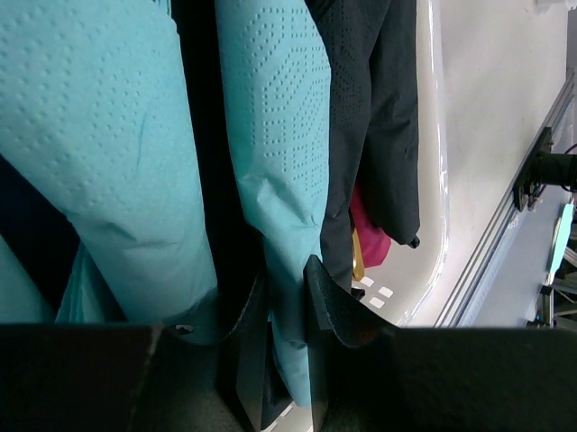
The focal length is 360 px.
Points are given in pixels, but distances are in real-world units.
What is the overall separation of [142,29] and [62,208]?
0.03 metres

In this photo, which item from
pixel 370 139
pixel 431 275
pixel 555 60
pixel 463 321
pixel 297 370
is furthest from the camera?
pixel 555 60

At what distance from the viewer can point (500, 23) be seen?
0.48 meters

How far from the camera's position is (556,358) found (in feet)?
0.10

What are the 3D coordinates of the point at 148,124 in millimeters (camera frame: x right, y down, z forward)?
(-26, -18, 64)

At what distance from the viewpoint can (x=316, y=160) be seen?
0.333ft

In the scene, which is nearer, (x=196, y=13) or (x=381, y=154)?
(x=196, y=13)

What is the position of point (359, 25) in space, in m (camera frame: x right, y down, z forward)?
(0.023, -0.066, 0.117)

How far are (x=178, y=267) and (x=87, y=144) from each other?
0.115ft

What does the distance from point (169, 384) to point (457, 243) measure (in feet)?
1.82

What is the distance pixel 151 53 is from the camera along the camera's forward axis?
0.06m

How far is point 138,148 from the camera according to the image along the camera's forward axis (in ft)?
0.21

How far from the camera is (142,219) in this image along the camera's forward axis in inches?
2.69

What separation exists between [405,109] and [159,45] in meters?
0.14

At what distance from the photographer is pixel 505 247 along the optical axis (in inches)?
27.00

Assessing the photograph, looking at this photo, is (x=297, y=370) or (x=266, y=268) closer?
(x=266, y=268)

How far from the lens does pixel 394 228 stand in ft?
0.66

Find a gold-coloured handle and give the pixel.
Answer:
(358, 256)
